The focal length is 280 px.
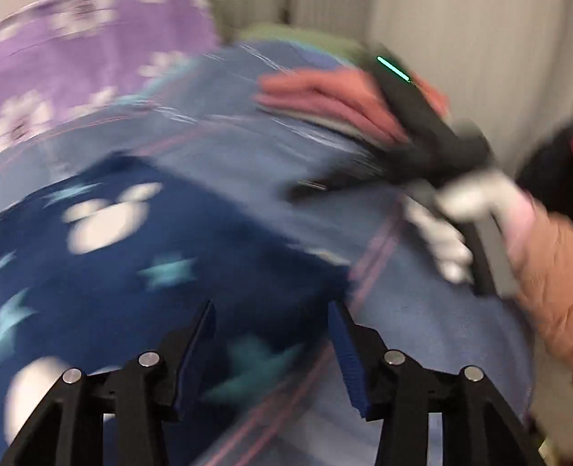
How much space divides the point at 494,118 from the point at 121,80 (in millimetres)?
1335

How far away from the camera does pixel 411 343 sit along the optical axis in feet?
0.614

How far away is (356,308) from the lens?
207 mm

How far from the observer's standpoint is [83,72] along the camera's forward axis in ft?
2.043

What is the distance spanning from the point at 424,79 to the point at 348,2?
0.428 meters

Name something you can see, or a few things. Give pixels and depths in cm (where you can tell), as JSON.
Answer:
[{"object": "white glove", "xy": [459, 212], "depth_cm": 17.9}, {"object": "peach sleeve", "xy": [572, 311]}]

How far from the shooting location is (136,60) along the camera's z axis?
753 mm

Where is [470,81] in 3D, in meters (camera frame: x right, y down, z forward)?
(0.663, -0.536, 0.717)

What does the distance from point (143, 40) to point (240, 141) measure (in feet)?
2.813

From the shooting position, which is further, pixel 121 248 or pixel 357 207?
pixel 357 207

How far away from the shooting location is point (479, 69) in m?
0.670

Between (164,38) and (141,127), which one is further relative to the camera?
(164,38)

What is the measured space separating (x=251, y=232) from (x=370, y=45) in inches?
41.19

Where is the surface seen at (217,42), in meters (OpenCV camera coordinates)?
(-0.286, -0.825, 0.970)

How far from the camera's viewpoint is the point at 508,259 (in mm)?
166

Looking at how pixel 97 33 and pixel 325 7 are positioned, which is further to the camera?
pixel 325 7

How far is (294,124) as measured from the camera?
39.9 centimetres

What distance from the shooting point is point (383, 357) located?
0.253 ft
